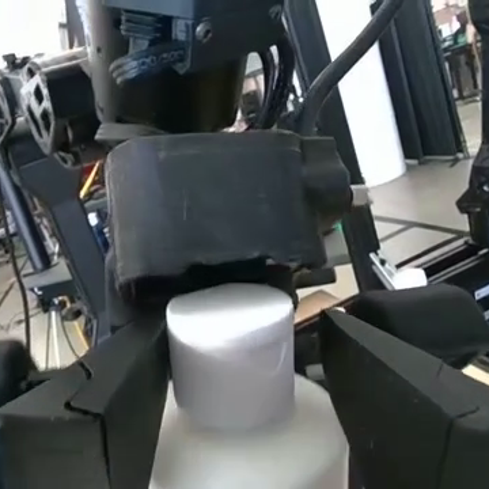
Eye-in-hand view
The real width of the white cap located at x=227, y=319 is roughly 2.6cm.
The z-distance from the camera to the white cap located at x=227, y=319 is 9.3cm.
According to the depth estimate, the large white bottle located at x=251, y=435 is 9.6cm from the camera.
